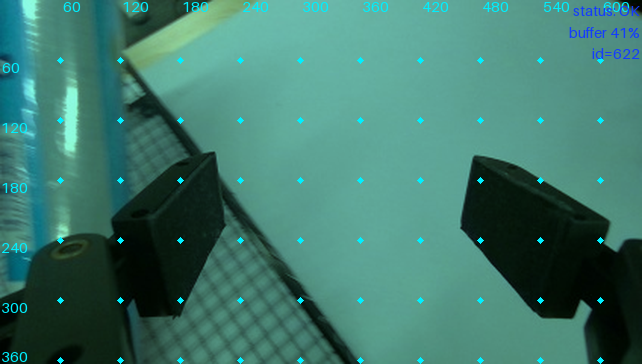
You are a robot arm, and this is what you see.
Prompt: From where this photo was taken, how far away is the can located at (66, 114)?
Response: 154 millimeters

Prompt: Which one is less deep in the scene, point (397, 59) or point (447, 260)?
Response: point (447, 260)

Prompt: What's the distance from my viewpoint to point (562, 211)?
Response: 71 millimeters

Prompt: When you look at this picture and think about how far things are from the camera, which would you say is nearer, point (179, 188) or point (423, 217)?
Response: point (179, 188)

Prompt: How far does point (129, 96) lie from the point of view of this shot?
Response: 314 millimeters

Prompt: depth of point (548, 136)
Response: 294 millimeters

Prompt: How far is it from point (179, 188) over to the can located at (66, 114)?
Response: 117 millimeters

